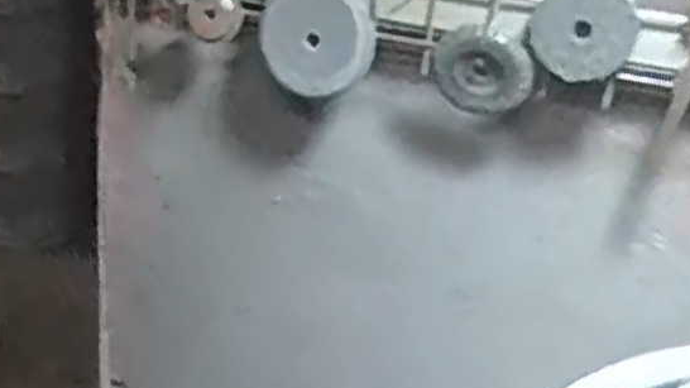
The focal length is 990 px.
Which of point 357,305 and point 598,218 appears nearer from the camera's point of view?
point 598,218

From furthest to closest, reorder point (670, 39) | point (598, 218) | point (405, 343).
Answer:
point (405, 343) > point (598, 218) > point (670, 39)

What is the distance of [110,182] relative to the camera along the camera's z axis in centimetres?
108.8

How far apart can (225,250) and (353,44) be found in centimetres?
30.4

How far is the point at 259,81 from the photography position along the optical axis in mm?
979

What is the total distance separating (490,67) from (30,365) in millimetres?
1409

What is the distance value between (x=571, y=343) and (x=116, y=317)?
1.649 ft

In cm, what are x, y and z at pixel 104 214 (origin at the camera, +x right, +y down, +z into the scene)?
(-27.1, 2.2, 109.7)

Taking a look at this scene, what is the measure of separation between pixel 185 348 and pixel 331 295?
7.31 inches

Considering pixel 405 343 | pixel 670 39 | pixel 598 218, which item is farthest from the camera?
pixel 405 343

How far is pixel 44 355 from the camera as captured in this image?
199.6cm

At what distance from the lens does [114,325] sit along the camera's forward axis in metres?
1.131

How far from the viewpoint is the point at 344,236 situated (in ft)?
3.505

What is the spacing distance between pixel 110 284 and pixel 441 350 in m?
0.378

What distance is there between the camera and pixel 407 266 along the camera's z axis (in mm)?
1059

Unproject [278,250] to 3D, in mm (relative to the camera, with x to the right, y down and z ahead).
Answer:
(-72, 62, 1078)

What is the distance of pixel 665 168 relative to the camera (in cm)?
92.5

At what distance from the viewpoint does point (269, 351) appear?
1.120 m

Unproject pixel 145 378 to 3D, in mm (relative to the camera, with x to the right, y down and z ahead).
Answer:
(-236, 219, 1156)

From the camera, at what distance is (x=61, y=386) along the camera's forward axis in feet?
6.421

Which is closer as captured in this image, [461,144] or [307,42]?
[307,42]

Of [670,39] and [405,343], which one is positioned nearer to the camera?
[670,39]

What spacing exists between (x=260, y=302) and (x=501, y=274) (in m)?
0.266
